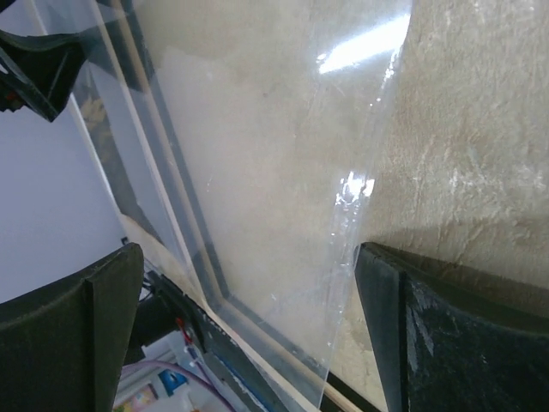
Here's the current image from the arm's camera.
- distance from camera to the spot at pixel (x=224, y=33): 167 millimetres
- point-to-point distance the spot at pixel (x=483, y=130)–the spot at pixel (x=163, y=22): 186 millimetres
- camera distance difference the spot at pixel (x=176, y=111) vs the spot at pixel (x=292, y=35): 117 millimetres
